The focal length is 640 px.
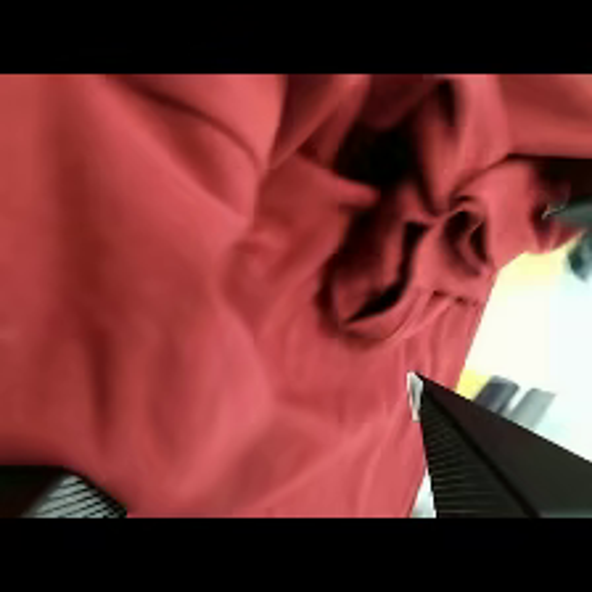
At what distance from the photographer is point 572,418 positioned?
0.615 m

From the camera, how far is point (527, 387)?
56.0cm

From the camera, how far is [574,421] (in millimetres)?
619

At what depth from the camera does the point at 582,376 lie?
2.023 ft

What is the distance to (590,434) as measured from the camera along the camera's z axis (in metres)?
0.652

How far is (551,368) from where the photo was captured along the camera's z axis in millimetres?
577
